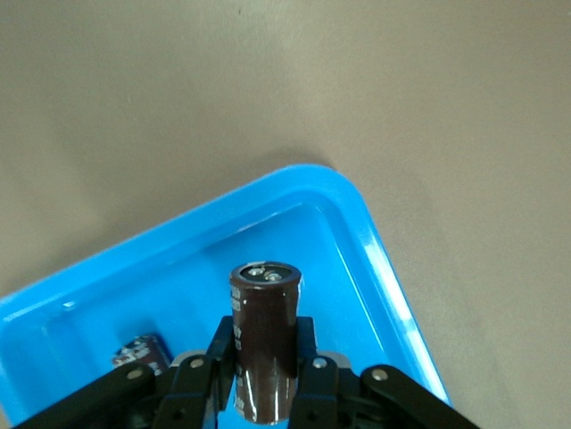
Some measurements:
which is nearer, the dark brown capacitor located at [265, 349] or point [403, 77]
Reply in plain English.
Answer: Between the dark brown capacitor located at [265, 349] and point [403, 77], the lens is nearest to the dark brown capacitor located at [265, 349].
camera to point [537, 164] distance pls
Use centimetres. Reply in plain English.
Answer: The distance from the camera to point [537, 164] is 21.3 centimetres.
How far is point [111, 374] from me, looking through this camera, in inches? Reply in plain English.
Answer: The z-distance from the camera to point [111, 374] is 4.4 inches.
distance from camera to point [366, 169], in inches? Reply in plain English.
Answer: Seen from the camera, point [366, 169] lies at a depth of 8.7 inches.
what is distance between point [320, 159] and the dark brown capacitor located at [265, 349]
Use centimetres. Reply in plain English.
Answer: Straight-line distance, point [320, 159] to the dark brown capacitor located at [265, 349]: 12.7 centimetres.
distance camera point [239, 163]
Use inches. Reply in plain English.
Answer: Point [239, 163] lies at roughly 8.9 inches from the camera.
